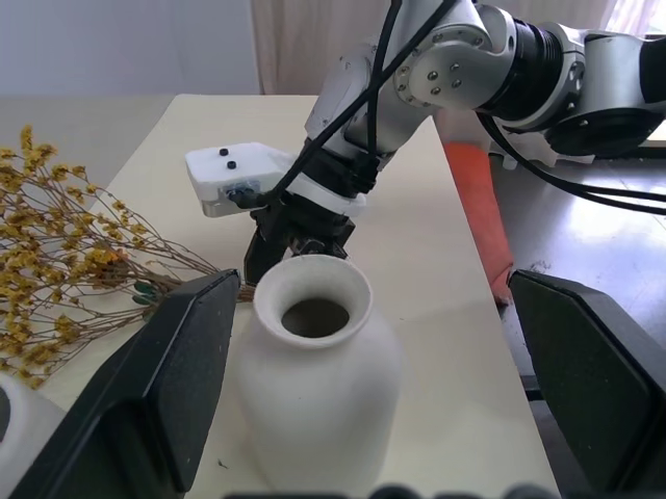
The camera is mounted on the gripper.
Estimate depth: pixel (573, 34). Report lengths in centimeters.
25.3 centimeters or so.
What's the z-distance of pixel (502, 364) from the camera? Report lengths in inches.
Somewhere near 11.8 inches.
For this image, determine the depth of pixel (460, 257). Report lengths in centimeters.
I'd estimate 38.7 centimeters.
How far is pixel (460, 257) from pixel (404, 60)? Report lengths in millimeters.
Around 212 millimeters.
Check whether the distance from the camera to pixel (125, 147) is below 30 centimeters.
No.
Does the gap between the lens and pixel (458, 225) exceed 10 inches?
Yes.
